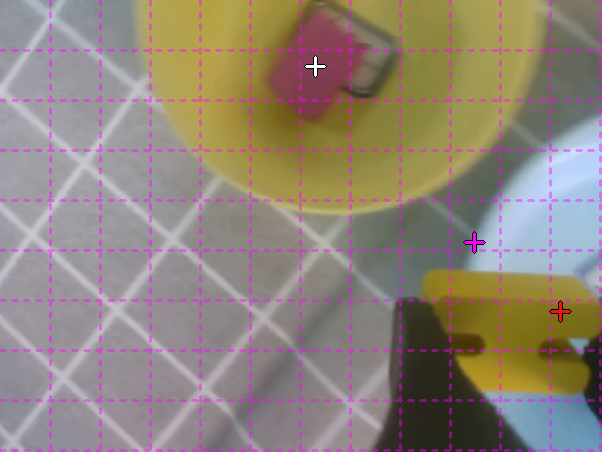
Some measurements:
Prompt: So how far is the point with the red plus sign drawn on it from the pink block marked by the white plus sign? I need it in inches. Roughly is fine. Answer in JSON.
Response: {"result_in": 5}

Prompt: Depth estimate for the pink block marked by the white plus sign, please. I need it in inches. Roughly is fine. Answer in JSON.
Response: {"result_in": 8}

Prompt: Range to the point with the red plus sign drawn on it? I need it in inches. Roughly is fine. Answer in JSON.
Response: {"result_in": 4}

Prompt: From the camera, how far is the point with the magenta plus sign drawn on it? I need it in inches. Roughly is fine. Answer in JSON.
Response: {"result_in": 8}

